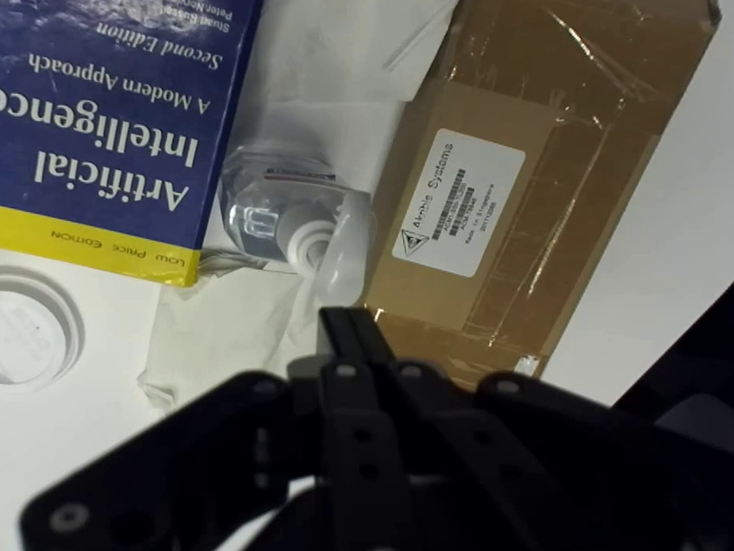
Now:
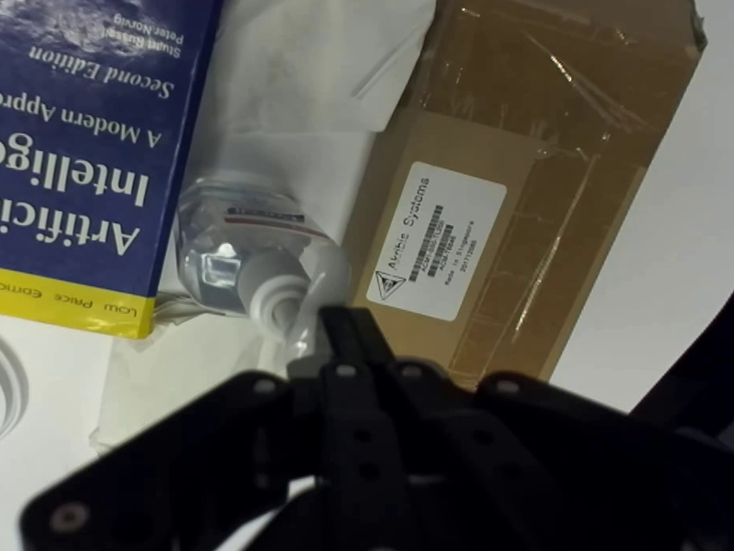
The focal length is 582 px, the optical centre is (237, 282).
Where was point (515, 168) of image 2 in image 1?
[533, 135]
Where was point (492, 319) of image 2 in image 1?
[508, 276]
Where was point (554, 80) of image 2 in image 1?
[572, 53]
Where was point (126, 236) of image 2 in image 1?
[177, 194]
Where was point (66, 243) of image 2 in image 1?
[124, 199]
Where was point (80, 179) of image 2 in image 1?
[138, 142]
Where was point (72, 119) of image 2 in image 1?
[132, 88]
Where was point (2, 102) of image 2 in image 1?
[72, 72]
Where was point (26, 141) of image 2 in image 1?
[92, 107]
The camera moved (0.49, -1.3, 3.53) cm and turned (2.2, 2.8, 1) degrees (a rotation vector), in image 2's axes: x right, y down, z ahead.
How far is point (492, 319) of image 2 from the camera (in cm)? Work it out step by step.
In image 1: (508, 276)
Lens distortion: small
With the camera's turn undone = (508, 276) rotated by (-2.2, -2.8, -1) degrees = (474, 294)
Parallax in y = 294 - 319 = -25 px
Pixels from centre = 294 - 282 = 12 px
Depth = (focal length × move down - pixels from centre × move ahead) / parallax = (582 × (-1.3) - 12 × 3.53) / (-25) = (-756.6 - 42.36) / (-25) = -798.96 / (-25) = 32.0 cm
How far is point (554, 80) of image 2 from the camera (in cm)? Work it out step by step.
In image 1: (572, 53)
Lens distortion: small
With the camera's turn undone = (572, 53) rotated by (-2.2, -2.8, -1) degrees = (527, 79)
Parallax in x = 527 - 554 = -27 px
Pixels from centre = 527 - 237 = 290 px
Depth = (focal length × move right - pixels from centre × move ahead) / parallax = (582 × 0.49 - 290 × 3.53) / (-27) = (285.18 - 1023.7) / (-27) = -738.52 / (-27) = 27.4 cm
